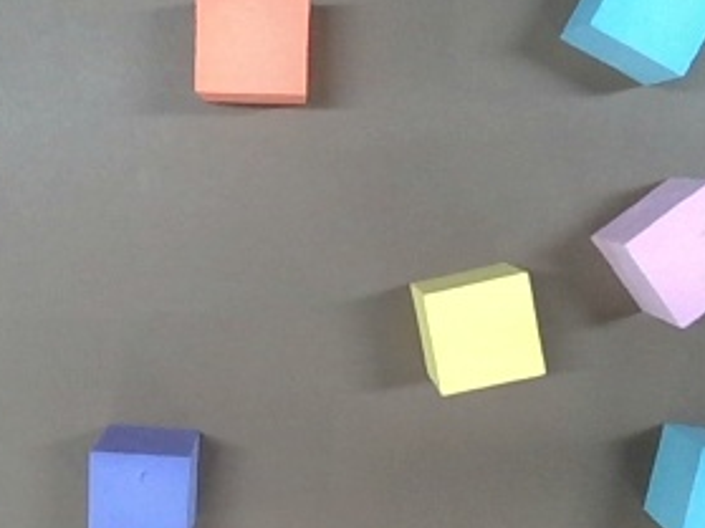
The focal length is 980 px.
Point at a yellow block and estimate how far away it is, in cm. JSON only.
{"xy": [478, 317], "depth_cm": 55.8}
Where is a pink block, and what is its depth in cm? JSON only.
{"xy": [680, 248], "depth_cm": 54.7}
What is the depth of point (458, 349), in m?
0.56
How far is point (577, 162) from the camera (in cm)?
60.1
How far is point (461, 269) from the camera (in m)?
0.61
